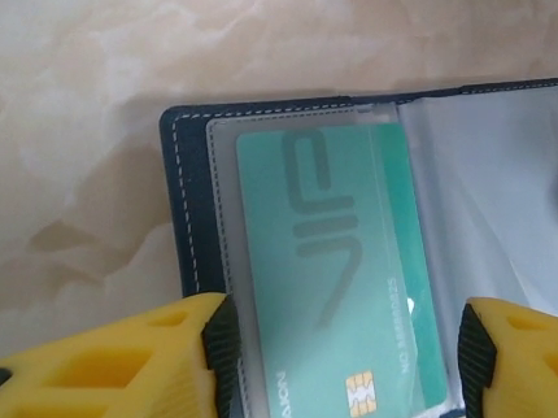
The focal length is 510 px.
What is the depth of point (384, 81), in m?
0.17
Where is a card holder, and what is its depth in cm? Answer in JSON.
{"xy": [504, 156], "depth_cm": 17.3}
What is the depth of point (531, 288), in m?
0.17
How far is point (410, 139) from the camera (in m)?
0.16
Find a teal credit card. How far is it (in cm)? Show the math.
Position in the image: (351, 356)
Endpoints: (255, 292), (426, 270)
Span in pixels = √((426 - 255)² + (292 - 270)²) = 172 px
Physical span ≈ 5.2 cm
Depth = focal length · physical span / span in pixels = 510 · 5.2 / 172 = 15.4 cm
